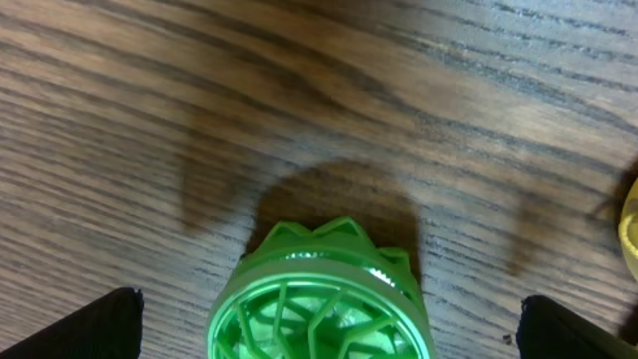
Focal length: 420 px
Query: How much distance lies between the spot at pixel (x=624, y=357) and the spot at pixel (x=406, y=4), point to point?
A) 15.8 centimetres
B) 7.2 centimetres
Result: B) 7.2 centimetres
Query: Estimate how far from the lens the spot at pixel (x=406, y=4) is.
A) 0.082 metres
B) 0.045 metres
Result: A) 0.082 metres
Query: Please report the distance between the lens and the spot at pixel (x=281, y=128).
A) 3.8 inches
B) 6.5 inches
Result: A) 3.8 inches
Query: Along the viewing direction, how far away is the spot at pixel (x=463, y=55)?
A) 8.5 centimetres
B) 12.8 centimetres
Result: A) 8.5 centimetres
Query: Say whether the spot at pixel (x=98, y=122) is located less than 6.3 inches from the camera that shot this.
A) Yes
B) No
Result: A) Yes
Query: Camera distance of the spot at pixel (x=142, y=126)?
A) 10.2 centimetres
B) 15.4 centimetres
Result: A) 10.2 centimetres
